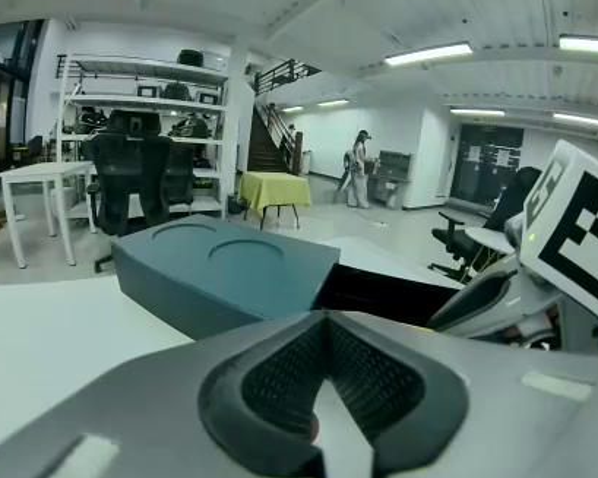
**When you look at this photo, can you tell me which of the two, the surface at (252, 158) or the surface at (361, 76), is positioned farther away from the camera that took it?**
The surface at (252, 158)

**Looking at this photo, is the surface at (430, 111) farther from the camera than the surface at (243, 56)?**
Yes

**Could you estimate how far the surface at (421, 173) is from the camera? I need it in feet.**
About 13.7 ft

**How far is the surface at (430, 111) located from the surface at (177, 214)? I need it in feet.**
About 16.6 ft

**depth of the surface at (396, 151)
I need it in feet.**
About 13.9 ft

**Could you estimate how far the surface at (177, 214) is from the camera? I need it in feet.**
About 8.8 ft

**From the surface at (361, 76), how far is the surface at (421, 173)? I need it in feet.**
About 7.9 ft

